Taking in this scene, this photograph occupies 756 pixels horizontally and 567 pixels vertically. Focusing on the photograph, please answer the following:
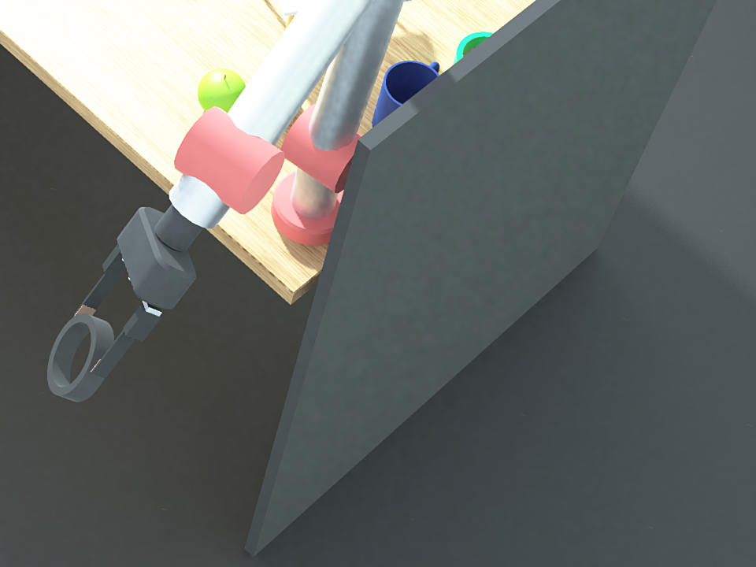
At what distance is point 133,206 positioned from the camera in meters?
3.585

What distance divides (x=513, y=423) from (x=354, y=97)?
111.5cm

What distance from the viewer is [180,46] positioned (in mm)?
2864

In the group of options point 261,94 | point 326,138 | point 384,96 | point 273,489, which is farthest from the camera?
point 273,489

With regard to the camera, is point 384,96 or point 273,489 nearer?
point 384,96

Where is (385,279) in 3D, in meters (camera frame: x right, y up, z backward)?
(0.010, 0.005, -2.752)

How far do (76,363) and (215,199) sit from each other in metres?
1.310

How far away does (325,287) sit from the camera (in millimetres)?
2588

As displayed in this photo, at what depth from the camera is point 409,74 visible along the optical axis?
282.0 centimetres

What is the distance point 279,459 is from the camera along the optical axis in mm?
2985

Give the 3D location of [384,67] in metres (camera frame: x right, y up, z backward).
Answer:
(0.010, 0.309, -2.907)

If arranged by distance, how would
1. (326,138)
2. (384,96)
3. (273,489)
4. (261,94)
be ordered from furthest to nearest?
1. (273,489)
2. (384,96)
3. (326,138)
4. (261,94)

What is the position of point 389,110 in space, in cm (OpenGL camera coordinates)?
(1.6, 23.6, -277.7)

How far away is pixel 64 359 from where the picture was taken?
230.1 centimetres

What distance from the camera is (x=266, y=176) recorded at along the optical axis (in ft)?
7.075

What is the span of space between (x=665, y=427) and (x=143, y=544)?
93.2cm

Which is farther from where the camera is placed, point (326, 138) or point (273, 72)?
point (326, 138)

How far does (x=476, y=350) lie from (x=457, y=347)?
0.448ft

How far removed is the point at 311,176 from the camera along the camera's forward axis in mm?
2617

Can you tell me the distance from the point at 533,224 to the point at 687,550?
642 mm

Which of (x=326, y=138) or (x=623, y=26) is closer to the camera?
(x=326, y=138)

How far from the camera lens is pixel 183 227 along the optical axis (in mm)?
2176

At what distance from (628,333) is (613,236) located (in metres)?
0.205
